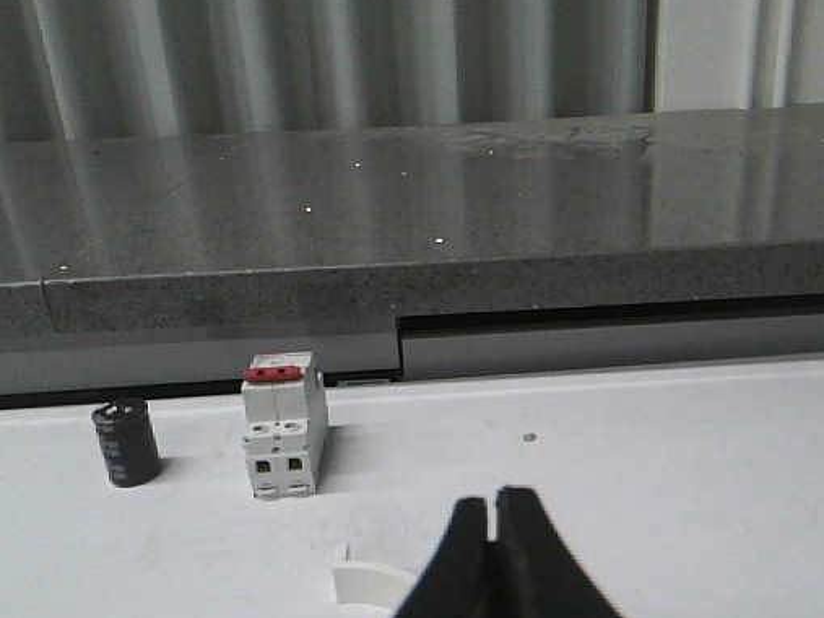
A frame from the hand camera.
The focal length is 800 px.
### What distance is the black cylinder at column 122, row 426 from the camera at?
Around 47 centimetres.

### Left or right: where is the black cylinder at column 122, row 426 relative to the jaws?
Left.

